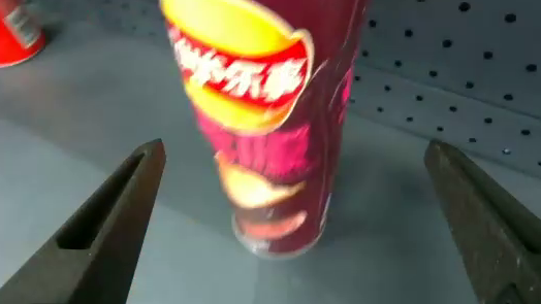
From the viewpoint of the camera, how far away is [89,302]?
0.072 meters

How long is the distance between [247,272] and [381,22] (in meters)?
0.192

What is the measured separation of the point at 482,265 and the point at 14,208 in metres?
0.294

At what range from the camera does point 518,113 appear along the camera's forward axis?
233mm

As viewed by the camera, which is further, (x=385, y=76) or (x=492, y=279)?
(x=385, y=76)

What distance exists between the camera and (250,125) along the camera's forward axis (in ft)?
0.390

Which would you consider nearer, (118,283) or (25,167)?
(118,283)

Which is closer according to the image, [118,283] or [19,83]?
[118,283]

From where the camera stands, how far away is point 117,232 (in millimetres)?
87

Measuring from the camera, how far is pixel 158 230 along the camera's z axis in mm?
239

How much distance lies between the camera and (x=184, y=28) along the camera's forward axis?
9.6 cm

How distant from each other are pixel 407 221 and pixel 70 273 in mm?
221

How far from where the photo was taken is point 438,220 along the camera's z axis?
0.239m

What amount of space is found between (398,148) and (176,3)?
0.228 m

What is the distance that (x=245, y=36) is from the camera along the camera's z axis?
0.092 meters

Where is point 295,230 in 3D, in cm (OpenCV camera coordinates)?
(1.5, 4.5, 19.2)

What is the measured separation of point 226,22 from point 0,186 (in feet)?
0.886

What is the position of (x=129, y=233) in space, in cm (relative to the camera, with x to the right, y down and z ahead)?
(-3.9, 2.3, 9.4)

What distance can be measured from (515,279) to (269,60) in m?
0.083

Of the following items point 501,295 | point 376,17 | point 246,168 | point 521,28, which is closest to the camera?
point 501,295

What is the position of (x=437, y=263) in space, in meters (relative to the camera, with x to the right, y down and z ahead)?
(0.110, 0.074, 0.221)

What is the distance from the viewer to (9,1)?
0.336m

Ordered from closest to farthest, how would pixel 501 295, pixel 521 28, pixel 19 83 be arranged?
pixel 501 295
pixel 521 28
pixel 19 83
